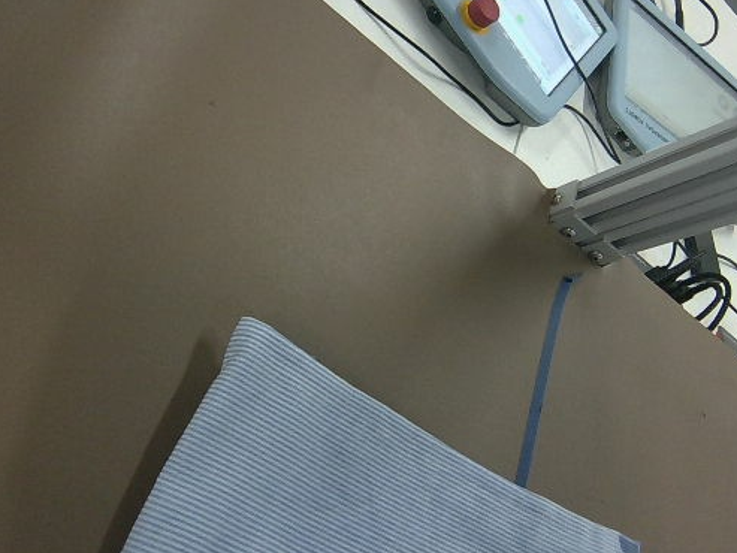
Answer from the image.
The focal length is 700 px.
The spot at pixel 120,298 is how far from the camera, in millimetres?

Somewhere near 320 millimetres.

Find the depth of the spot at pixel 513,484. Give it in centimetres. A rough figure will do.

The depth is 43 centimetres.

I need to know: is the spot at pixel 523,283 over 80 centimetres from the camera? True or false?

false

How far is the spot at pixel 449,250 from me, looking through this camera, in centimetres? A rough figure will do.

Roughly 45 centimetres from the viewpoint.

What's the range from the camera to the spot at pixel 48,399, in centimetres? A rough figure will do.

29 centimetres.

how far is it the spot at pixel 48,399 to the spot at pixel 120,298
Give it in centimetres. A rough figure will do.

Just about 5 centimetres.

